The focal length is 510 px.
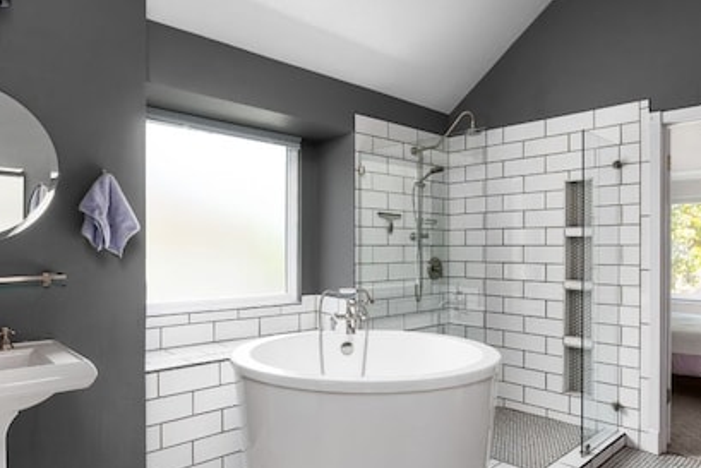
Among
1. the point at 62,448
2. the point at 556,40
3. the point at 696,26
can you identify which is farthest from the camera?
the point at 556,40

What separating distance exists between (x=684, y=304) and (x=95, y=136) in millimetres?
7385

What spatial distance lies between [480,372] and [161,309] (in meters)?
1.93

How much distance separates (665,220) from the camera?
121 inches

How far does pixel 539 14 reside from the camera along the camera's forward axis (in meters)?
3.61

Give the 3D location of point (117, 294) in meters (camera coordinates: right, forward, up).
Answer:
(-1.05, 2.31, -0.27)

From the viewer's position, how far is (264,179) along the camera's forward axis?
358cm

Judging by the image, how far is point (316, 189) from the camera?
3.77m

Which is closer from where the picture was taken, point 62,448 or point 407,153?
point 62,448

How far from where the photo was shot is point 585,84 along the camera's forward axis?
3390mm

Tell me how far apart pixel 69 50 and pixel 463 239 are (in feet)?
7.88

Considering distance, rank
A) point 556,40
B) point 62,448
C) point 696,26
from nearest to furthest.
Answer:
point 62,448
point 696,26
point 556,40

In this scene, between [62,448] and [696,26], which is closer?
[62,448]

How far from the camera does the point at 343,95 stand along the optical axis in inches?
136

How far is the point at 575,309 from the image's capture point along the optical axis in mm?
3229

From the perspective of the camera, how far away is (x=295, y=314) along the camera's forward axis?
142 inches

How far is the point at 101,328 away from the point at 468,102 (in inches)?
121

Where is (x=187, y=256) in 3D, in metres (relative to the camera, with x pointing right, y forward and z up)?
(-1.01, 3.17, -0.14)

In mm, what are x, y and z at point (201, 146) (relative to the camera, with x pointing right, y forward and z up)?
(-942, 3246, 551)

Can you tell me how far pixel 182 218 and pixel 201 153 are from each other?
0.43m

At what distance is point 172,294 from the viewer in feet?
10.1

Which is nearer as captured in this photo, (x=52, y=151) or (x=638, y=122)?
(x=52, y=151)

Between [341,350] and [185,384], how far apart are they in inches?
31.9
